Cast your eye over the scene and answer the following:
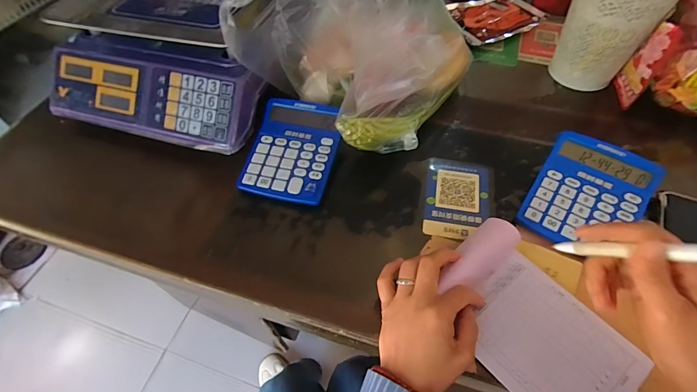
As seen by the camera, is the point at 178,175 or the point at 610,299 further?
the point at 178,175

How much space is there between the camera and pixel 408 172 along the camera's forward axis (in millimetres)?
498

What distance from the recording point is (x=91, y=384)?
1.07 metres

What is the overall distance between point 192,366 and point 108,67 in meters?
0.88

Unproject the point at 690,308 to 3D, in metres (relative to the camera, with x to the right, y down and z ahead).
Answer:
(0.227, 0.075, 0.238)

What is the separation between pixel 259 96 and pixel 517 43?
0.49 meters

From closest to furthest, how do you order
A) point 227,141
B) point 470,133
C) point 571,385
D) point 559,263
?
point 571,385 < point 559,263 < point 227,141 < point 470,133

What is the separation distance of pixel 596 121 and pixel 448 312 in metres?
0.48

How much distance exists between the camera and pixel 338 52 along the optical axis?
493mm

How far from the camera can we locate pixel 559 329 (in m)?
0.37

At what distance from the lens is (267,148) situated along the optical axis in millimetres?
498

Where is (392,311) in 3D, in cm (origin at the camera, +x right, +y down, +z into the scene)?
(4.4, 11.6, 35.6)

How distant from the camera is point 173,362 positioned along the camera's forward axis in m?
1.06

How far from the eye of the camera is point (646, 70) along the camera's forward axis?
522mm

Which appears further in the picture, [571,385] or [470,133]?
[470,133]

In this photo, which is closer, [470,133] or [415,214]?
[415,214]

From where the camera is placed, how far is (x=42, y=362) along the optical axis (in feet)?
3.47

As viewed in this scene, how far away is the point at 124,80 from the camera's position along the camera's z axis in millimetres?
509

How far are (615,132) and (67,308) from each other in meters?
1.52

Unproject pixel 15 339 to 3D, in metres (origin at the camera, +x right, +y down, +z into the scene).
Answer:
(-1.013, 0.437, 1.077)

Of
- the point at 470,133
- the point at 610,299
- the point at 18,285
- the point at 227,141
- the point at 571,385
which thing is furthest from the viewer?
the point at 18,285

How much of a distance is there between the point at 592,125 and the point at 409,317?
1.617 ft

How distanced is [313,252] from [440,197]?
182mm
